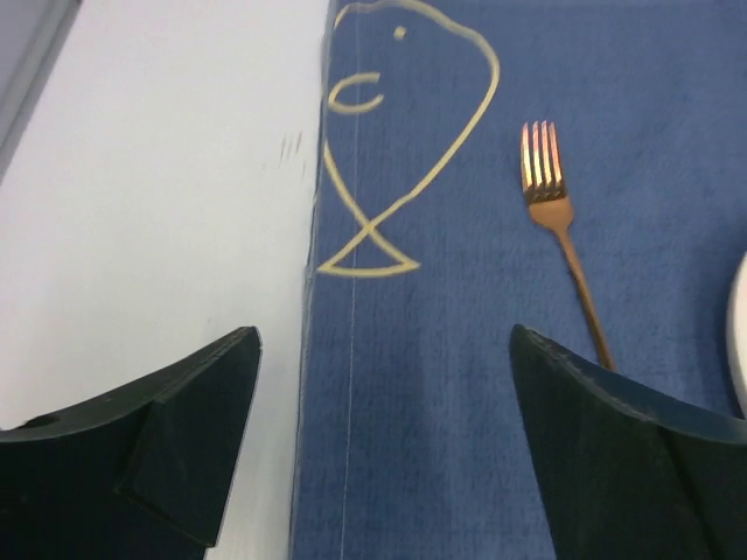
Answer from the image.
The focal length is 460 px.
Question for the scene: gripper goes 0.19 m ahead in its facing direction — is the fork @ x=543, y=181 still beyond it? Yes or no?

No.

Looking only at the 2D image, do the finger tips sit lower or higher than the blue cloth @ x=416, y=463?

Higher.

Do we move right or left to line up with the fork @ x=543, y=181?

Right.

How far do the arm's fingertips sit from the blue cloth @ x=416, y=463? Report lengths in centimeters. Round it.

7 cm.

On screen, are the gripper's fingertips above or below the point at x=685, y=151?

Below.

